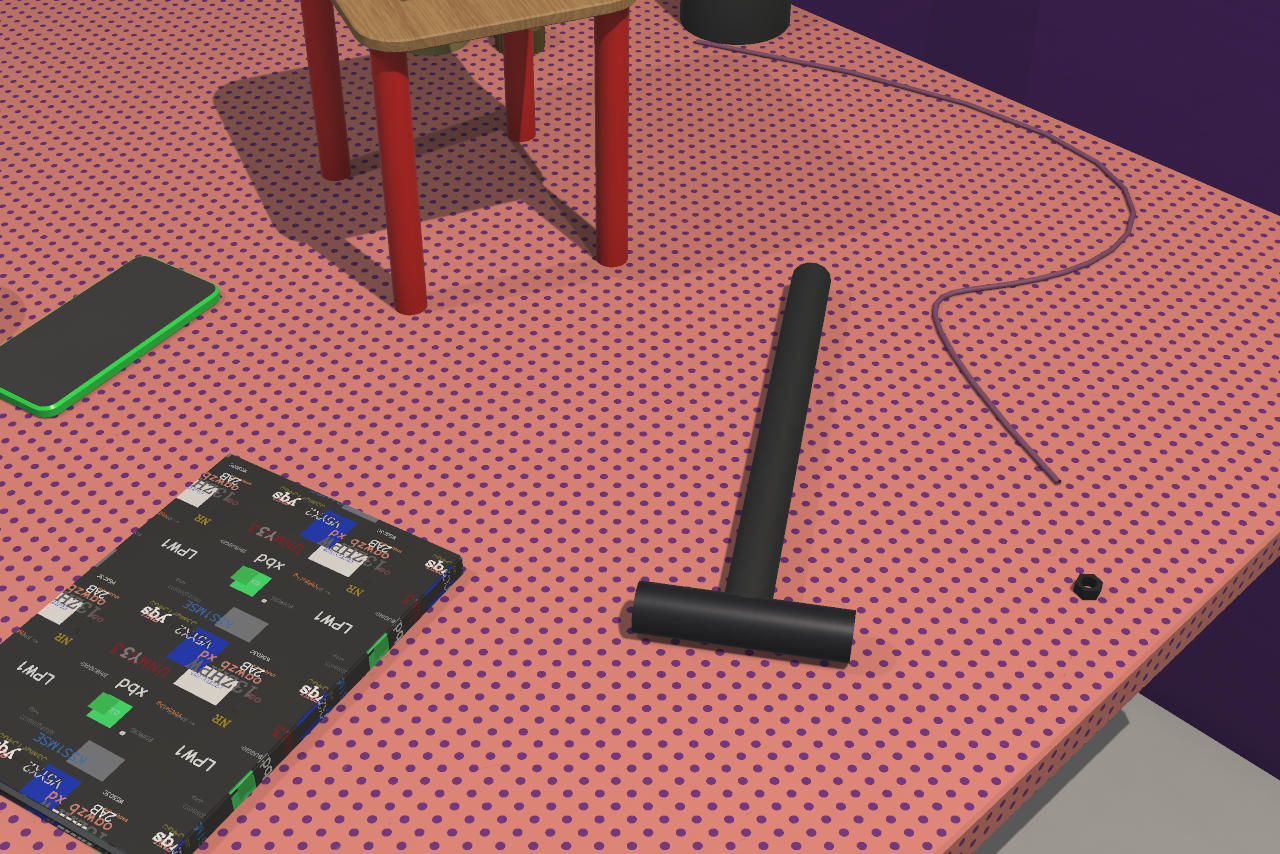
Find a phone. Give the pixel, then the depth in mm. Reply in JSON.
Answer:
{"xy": [99, 334], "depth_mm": 1091}

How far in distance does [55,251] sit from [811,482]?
0.53m

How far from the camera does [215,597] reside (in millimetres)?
914

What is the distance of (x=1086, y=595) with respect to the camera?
0.93 meters

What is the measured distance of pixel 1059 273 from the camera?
1.16 metres

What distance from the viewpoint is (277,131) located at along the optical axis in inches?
50.93

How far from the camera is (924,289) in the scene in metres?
1.15

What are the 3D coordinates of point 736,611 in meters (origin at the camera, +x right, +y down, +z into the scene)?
(0.048, 0.092, 0.892)

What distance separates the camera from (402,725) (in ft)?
2.84

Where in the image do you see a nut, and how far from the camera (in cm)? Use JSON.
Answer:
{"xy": [1088, 582], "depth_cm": 94.2}

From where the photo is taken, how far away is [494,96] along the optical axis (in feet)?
4.38

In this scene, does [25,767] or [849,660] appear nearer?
[25,767]

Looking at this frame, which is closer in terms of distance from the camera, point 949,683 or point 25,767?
point 25,767

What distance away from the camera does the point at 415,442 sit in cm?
102.9

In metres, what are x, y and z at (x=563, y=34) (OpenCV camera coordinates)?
(-0.060, -0.309, 1.411)

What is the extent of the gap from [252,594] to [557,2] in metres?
0.38

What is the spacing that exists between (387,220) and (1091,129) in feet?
2.50

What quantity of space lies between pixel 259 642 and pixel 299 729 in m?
0.06

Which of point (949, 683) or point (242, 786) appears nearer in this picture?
point (242, 786)
